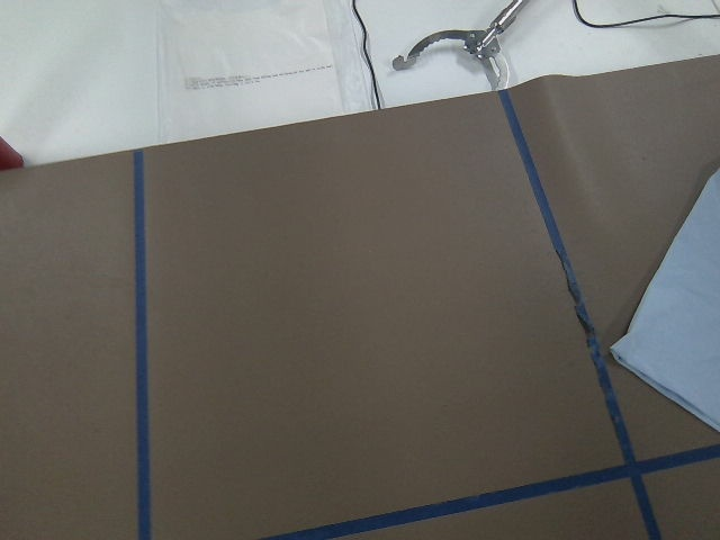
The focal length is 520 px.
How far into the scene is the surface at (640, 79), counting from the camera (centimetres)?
58.8
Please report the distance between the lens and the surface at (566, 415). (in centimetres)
45.4
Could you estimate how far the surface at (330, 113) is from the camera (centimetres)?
69.7
